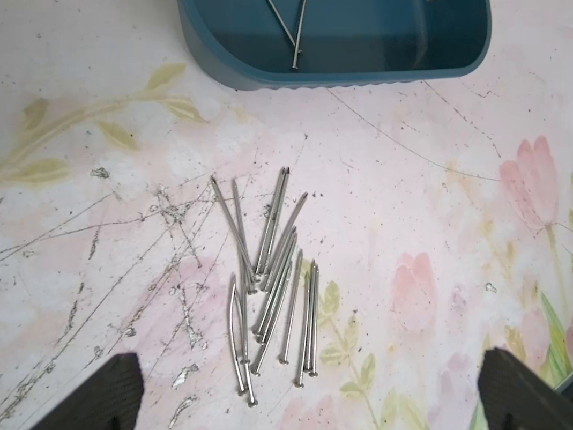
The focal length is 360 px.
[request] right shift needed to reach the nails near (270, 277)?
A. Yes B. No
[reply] B
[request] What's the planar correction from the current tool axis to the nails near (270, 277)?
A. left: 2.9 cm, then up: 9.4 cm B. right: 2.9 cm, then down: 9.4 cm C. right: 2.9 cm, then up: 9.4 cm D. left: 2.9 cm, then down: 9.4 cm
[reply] D
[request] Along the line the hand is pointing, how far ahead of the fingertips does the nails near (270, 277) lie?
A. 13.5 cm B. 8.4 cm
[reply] A
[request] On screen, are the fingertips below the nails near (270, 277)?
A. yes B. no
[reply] A
